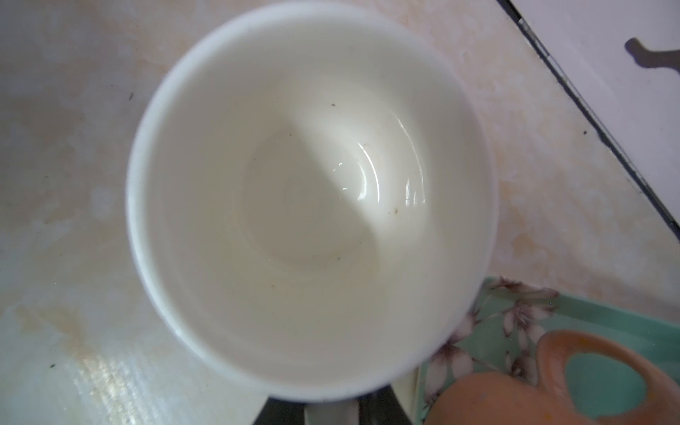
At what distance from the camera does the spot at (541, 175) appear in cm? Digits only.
17.8

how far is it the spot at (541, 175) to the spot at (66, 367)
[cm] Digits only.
30.6

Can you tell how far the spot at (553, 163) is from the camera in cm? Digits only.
18.2

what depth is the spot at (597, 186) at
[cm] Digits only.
18.4

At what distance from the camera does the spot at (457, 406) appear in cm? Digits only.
12.0

